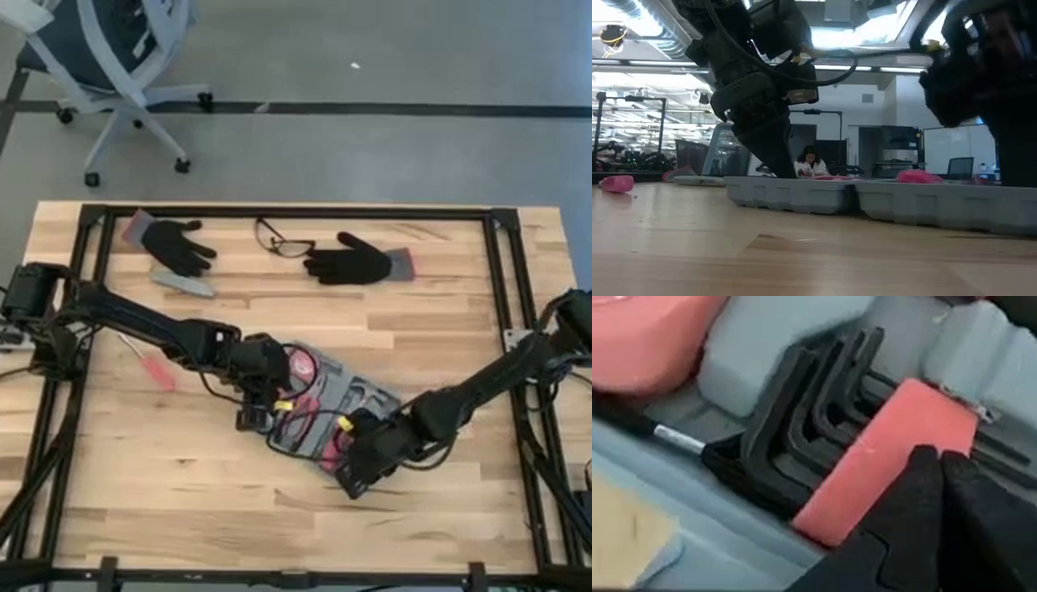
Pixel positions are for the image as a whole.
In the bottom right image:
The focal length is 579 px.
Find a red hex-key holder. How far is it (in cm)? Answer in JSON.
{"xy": [863, 469], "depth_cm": 10.2}
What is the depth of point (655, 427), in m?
0.106
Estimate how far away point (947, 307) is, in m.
0.119
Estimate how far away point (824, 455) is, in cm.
10.7
